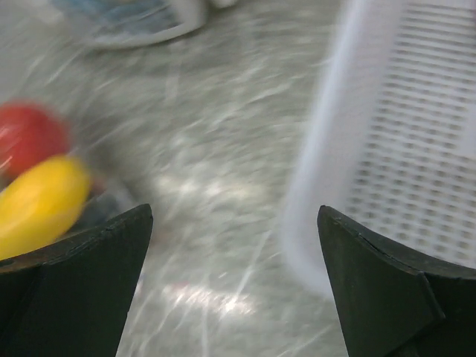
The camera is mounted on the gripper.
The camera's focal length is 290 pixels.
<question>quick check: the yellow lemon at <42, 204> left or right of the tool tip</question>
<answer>left</answer>
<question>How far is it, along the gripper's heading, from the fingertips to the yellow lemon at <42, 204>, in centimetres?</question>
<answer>6.4 centimeters</answer>
